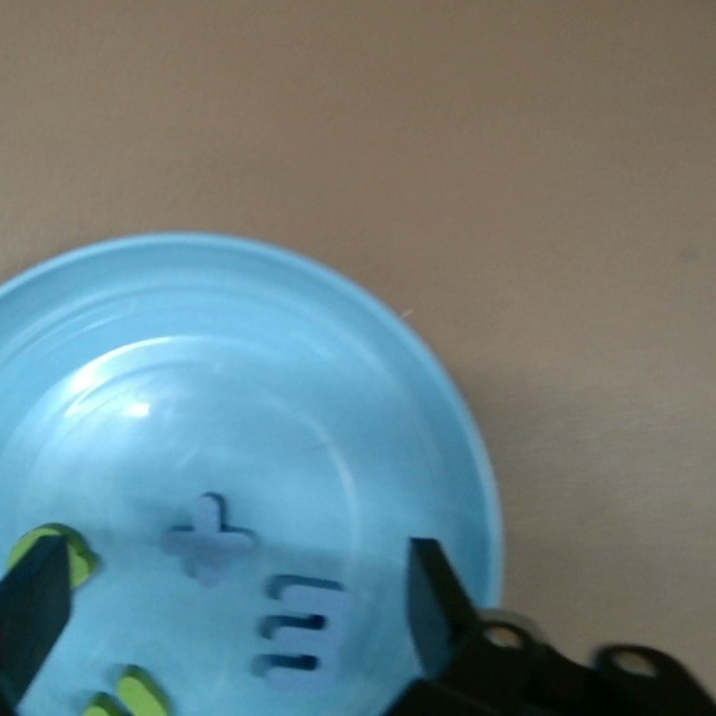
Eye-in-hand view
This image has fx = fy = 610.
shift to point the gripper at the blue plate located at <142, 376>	1.4 in left / 1.9 in up.
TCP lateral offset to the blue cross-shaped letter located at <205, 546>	0.5 in left.
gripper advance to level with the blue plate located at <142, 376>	1.8 in.
